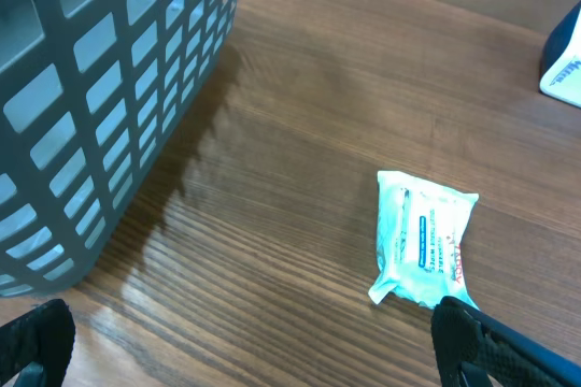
tool-frame planar end effector move to the grey lattice basket at column 70, row 118: left: 7.5 centimetres, then up: 3.7 centimetres
the soft teal plastic pouch at column 423, row 239 approach depth from the gripper tips: 14.6 centimetres
the grey lattice basket at column 70, row 118 depth estimate: 14.3 centimetres
the soft teal plastic pouch at column 423, row 239 lateral side relative to the gripper: right
